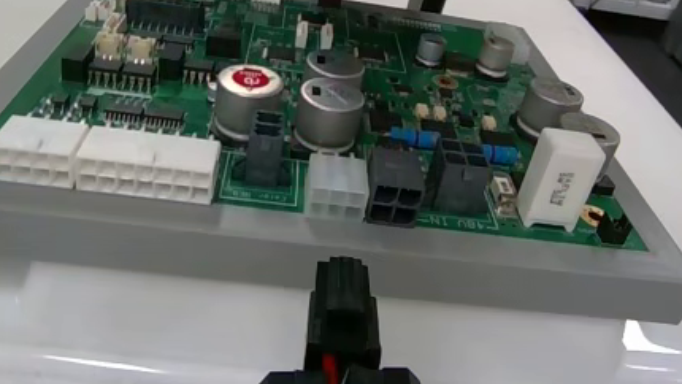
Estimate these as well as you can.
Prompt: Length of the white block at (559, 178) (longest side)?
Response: Best guess, 2.4 centimeters.

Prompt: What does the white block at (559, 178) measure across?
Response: 1.5 centimeters

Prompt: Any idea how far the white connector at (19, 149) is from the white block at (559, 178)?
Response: Straight line: 12.7 centimeters.

